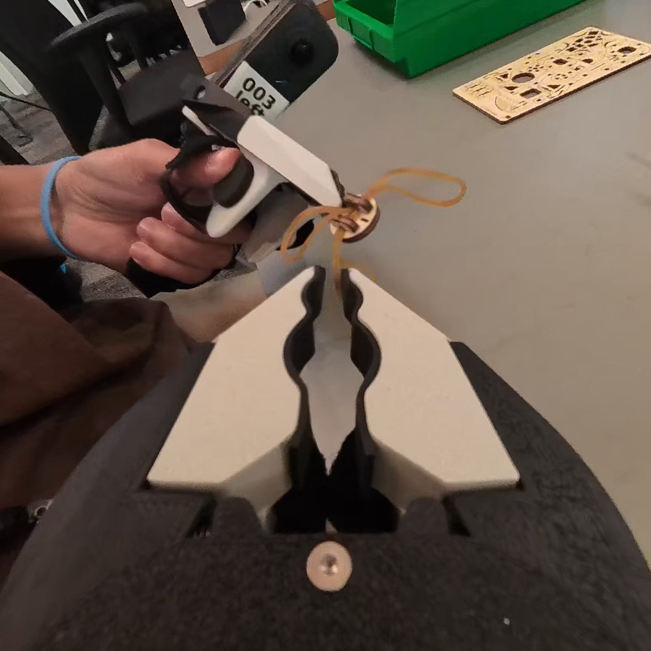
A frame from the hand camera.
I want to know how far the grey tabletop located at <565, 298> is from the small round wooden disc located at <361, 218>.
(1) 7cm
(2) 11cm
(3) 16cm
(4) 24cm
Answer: 3
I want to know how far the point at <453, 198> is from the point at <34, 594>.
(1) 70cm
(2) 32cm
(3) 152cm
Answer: 2
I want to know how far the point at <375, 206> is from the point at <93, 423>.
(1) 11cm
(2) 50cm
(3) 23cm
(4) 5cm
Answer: 3
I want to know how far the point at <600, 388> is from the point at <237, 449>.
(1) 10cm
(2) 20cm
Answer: 2
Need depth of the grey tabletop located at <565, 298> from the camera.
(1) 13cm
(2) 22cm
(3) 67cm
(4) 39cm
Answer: 2
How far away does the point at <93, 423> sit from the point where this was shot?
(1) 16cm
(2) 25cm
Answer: 2
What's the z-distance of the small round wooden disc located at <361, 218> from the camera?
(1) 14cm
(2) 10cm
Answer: 1
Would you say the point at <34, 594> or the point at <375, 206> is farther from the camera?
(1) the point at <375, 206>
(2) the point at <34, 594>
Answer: 1
